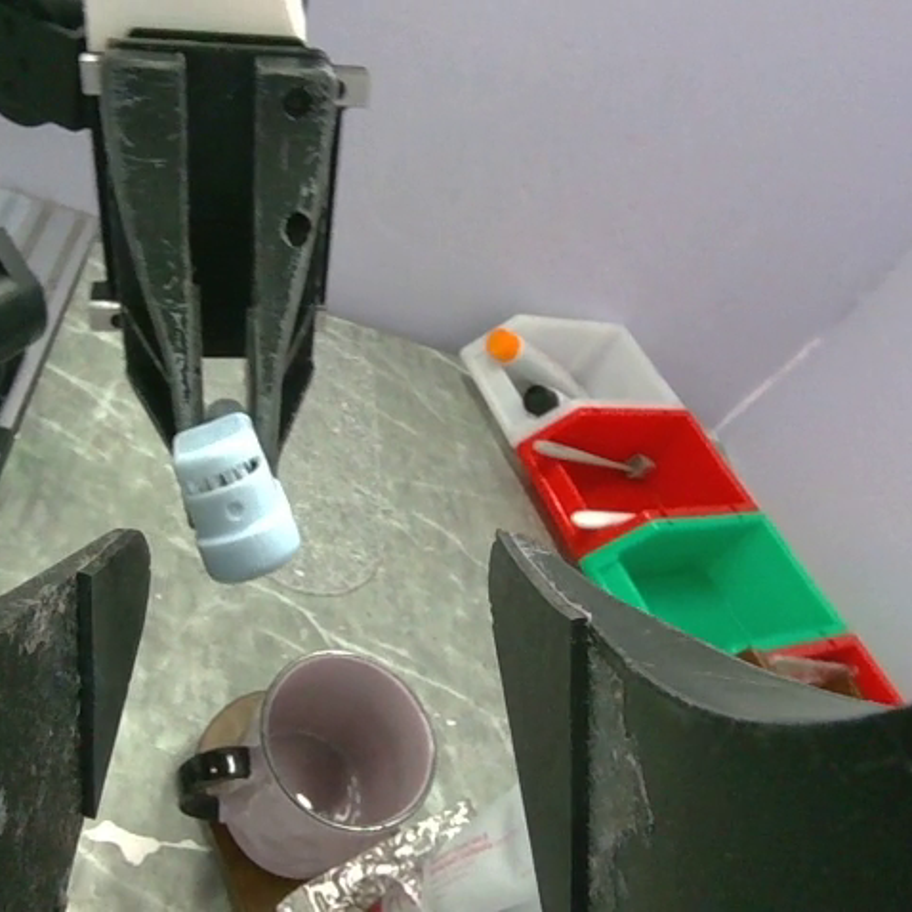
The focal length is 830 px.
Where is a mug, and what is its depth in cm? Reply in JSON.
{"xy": [319, 716], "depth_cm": 44.8}
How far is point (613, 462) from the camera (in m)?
0.777
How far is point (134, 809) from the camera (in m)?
0.440
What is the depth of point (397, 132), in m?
0.701
